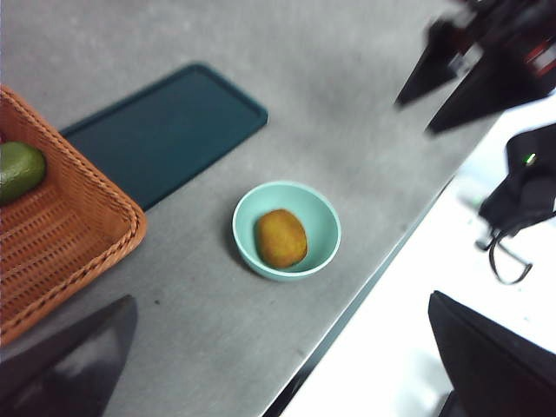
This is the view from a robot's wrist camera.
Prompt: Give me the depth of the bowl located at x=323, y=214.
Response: ~467 millimetres

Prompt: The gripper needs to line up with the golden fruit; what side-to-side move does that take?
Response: Left 5 millimetres

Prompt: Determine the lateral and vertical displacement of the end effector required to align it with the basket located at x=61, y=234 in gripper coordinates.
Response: Left 239 millimetres, then down 103 millimetres

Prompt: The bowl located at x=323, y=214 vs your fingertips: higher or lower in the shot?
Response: Higher

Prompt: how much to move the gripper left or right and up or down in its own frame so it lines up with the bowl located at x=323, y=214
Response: Right 45 millimetres, then down 98 millimetres

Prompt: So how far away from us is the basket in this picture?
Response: ~423 millimetres

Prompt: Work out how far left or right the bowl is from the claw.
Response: Right 45 millimetres

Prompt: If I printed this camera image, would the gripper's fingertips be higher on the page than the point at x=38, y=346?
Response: Yes

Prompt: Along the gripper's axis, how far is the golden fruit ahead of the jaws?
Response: ~298 millimetres

